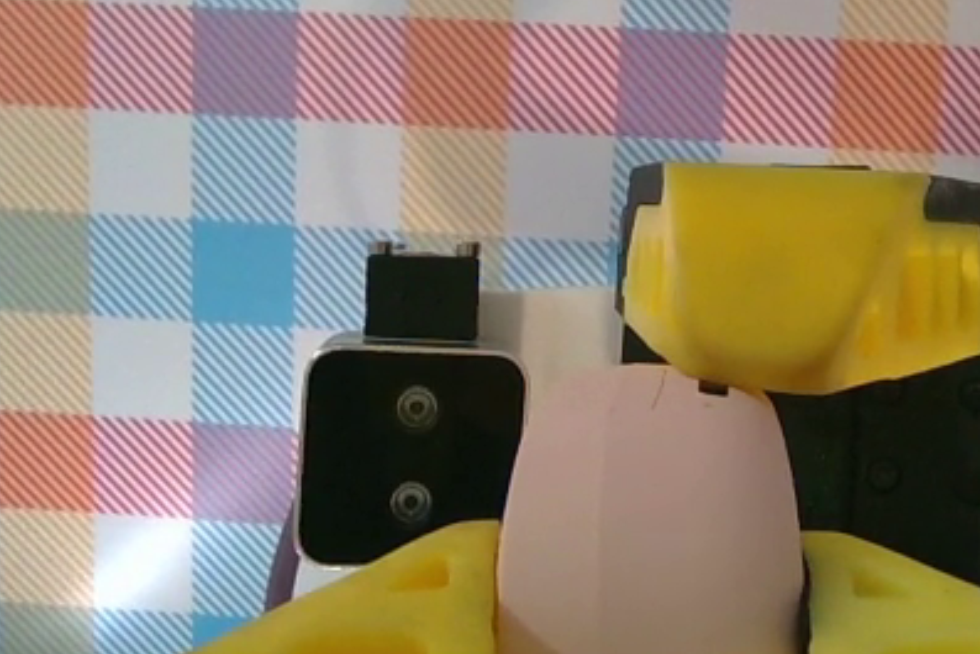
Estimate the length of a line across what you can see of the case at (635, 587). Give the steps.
Real size ≈ 2.4 cm
Edge pixels: (497, 589), (800, 586)
Apparent size = √((800 - 497)² + (589 - 586)²) = 303 px
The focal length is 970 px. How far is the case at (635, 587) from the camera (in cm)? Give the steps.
Distance = focal length · real size / apparent size = 970 · 2.4 / 303 = 7.7 cm
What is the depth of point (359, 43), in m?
0.788
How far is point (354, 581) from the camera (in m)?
0.079
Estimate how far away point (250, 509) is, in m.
0.831
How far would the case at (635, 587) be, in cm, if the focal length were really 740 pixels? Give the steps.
Distance = focal length · real size / apparent size = 740 · 2.4 / 303 = 5.9 cm
